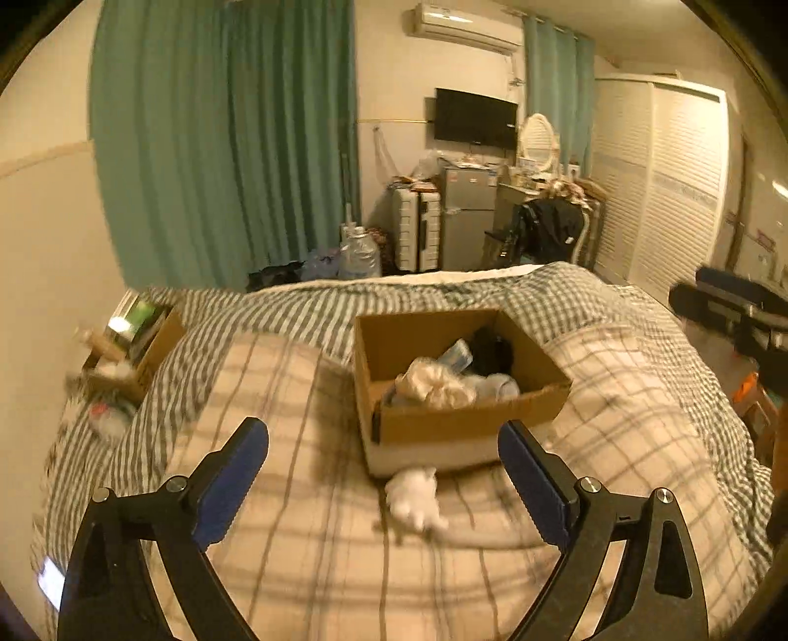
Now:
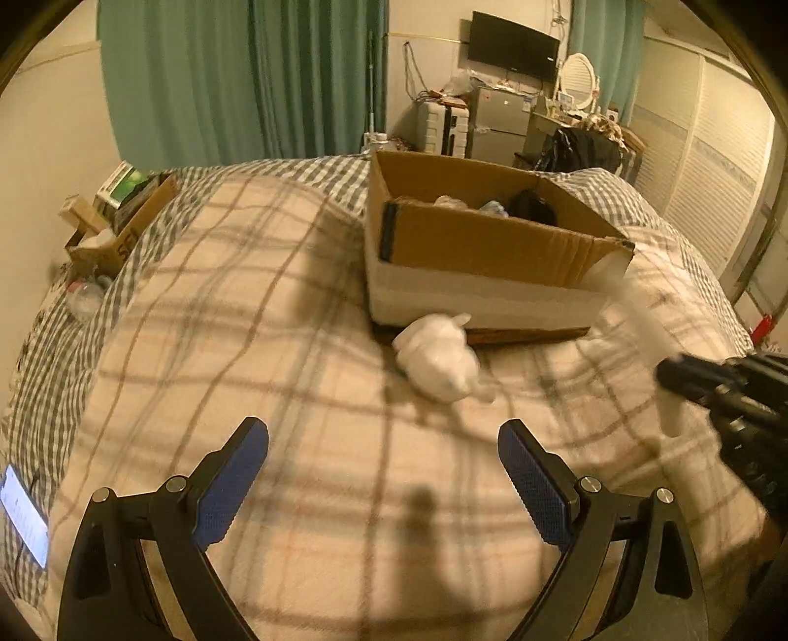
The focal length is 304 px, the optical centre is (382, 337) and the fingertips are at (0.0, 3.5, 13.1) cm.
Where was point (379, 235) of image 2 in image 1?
[370, 426]
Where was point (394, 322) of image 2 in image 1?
[385, 474]
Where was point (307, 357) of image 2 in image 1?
[330, 511]
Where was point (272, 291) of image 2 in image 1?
[295, 460]
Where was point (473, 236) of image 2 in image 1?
[437, 421]
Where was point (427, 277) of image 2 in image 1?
[405, 449]
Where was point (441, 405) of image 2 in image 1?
[421, 528]
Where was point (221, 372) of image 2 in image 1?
[274, 524]
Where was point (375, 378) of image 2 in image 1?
[376, 518]
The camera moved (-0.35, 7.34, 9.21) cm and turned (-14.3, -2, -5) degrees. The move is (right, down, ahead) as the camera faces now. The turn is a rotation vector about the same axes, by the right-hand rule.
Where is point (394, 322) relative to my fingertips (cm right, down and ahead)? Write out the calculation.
In image 1: (385, 474)
Lens distortion: too large to triangulate
Estimated depth ≈ 21.3 cm
Right of the camera = (x - centre x) * depth / focal length = (394 - 382) * 21.3 / 304 = 0.8 cm
Down from the camera = (y - centre y) * depth / focal length = (322 - 337) * 21.3 / 304 = -1.1 cm
Offset = (right, down, depth) - fingertips = (0.8, -1.1, 21.3) - (0.0, 3.5, 13.1) = (0.8, -4.6, 8.2) cm
Between the fingers? no
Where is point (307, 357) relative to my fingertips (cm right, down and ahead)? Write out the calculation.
In image 1: (330, 511)
Lens distortion: too large to triangulate
Estimated depth ≈ 17.0 cm
Right of the camera = (x - centre x) * depth / focal length = (307 - 382) * 17.0 / 304 = -4.2 cm
Down from the camera = (y - centre y) * depth / focal length = (357 - 337) * 17.0 / 304 = 1.1 cm
Offset = (right, down, depth) - fingertips = (-4.2, 1.1, 17.0) - (0.0, 3.5, 13.1) = (-4.2, -2.4, 3.9) cm
Between the fingers? no
